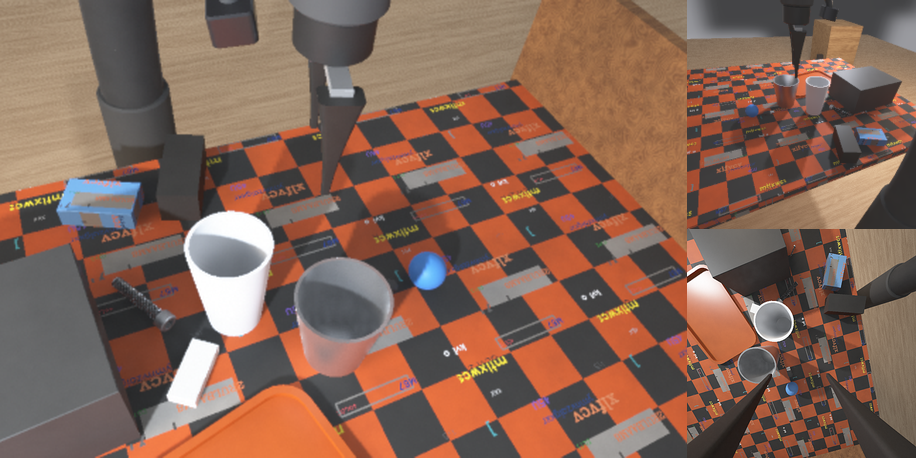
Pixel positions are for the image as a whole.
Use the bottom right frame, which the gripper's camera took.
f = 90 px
Robot: what's my move to the tray in my own frame, on all axes? Roughly is fine.

Left: 25 cm; up: 10 cm; forward: 16 cm

Robot: what's my move to the cup at 773,321 in my own frame, on all axes? Roughly is fine.

Left: 7 cm; up: 8 cm; forward: 14 cm

Robot: what's my move to the block at 844,304 in my own frame, on all axes? Roughly is fine.

Right: 12 cm; up: 13 cm; forward: 12 cm

Robot: what's my move to the box at 833,272 in my own frame, on all axes? Roughly is fine.

Right: 9 cm; up: 21 cm; forward: 14 cm

